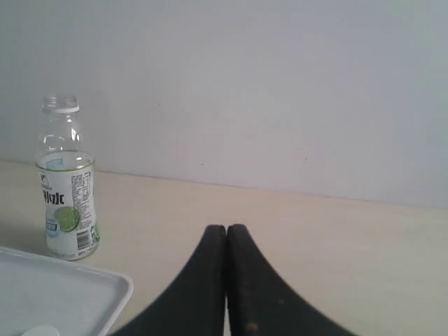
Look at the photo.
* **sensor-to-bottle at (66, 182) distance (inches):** 17.1
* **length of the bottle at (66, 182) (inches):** 8.7
